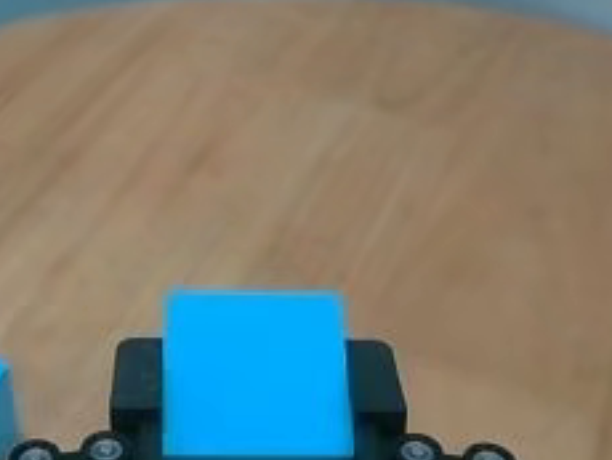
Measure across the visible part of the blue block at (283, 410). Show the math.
Real span ≈ 2.7 cm
Endpoints: (163, 410), (349, 410)
Span in the image = 349 - 163 = 186 px
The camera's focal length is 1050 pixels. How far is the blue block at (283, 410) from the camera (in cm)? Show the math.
Distance from the camera = focal length · real span / span in the image = 1050 · 2.7 / 186 = 15.2 cm
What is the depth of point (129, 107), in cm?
45.8
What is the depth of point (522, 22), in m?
0.518
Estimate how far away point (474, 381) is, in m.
0.325
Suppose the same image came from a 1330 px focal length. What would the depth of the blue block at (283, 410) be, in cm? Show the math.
Distance from the camera = focal length · real span / span in the image = 1330 · 2.7 / 186 = 19.3 cm
